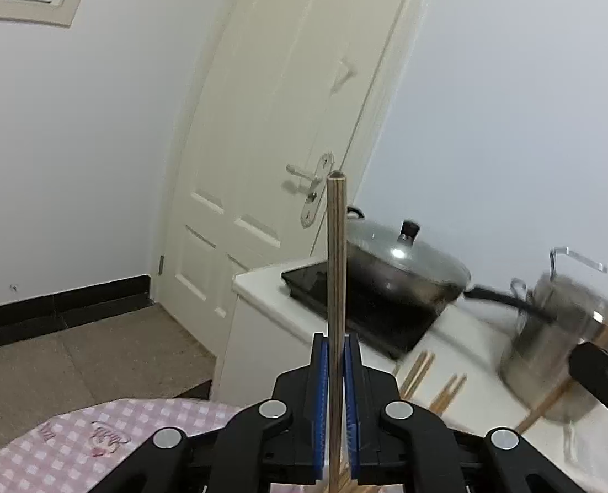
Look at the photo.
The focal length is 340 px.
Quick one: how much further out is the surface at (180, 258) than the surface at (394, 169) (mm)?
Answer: 633 millimetres
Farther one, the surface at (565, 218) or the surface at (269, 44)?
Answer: The surface at (269, 44)
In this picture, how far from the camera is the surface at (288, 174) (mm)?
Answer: 1156 millimetres
